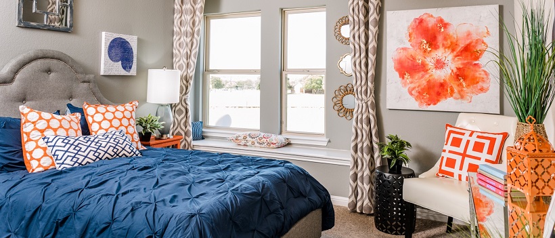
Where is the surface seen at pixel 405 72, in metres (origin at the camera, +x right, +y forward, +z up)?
(1.18, 3.55, 0.43)

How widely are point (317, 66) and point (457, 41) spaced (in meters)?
1.46

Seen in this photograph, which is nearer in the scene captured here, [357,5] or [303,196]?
[303,196]

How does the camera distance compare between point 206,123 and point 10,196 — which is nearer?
point 10,196

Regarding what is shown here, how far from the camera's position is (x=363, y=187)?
11.8 ft

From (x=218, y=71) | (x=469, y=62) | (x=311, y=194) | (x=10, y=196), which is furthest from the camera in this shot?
(x=218, y=71)

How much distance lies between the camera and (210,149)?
441 centimetres

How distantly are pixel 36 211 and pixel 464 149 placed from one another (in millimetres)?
2825

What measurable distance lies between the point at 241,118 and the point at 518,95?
3524 mm

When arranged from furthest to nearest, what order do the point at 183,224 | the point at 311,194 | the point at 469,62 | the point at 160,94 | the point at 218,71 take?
the point at 218,71 → the point at 160,94 → the point at 469,62 → the point at 311,194 → the point at 183,224

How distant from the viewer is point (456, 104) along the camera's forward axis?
3.36 meters

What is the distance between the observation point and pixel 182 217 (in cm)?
170

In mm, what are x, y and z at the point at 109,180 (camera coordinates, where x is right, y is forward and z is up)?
(-948, 2178, -345)

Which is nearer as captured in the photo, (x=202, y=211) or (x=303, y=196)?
(x=202, y=211)

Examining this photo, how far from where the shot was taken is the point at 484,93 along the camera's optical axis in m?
3.26

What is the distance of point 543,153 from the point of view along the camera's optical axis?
1249 millimetres

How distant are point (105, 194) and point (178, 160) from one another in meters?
0.84

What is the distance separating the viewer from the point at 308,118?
4344 millimetres

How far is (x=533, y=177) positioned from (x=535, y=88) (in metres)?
0.40

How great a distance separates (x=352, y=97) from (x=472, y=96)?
44.0 inches

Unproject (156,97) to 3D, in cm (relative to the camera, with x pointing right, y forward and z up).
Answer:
(-125, 398, 22)

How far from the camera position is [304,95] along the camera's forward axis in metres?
4.35

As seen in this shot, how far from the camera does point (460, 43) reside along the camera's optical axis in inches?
131
